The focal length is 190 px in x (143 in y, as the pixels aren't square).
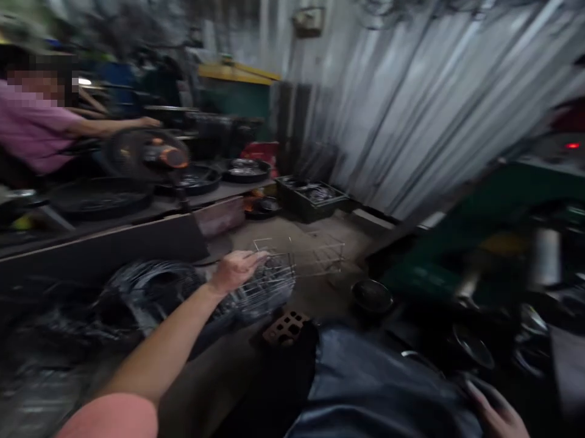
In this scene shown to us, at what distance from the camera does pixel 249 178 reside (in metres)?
1.400

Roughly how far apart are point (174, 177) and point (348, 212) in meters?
1.267

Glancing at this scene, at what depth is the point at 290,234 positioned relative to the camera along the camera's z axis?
4.791 feet

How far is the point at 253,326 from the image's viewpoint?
878 millimetres

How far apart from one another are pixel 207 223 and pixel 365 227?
1144 mm

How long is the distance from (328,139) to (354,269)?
1.293m

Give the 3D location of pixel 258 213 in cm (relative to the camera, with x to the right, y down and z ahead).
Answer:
(-25.4, -5.6, 150.0)

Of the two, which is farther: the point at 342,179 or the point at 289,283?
the point at 342,179

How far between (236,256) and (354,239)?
127.2cm

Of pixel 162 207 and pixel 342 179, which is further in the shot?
pixel 342 179

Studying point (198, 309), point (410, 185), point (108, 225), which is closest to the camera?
point (198, 309)

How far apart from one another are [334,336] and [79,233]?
1.094 meters

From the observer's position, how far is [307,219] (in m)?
1.650

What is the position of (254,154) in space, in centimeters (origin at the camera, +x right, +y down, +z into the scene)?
(-27.5, -62.7, 146.3)

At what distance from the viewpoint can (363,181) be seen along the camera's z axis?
1507 mm

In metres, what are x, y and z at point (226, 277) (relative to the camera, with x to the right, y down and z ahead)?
(-0.114, 0.137, 0.340)

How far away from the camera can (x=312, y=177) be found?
160.3 cm

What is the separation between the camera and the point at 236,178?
1.348 metres

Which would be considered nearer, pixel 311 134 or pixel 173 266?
pixel 173 266

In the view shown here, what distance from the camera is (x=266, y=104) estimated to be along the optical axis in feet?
4.537

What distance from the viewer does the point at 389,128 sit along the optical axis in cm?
116.1

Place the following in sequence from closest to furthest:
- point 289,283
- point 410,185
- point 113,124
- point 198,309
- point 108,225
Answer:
point 198,309 < point 289,283 < point 108,225 < point 113,124 < point 410,185

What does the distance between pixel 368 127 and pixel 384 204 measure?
727mm
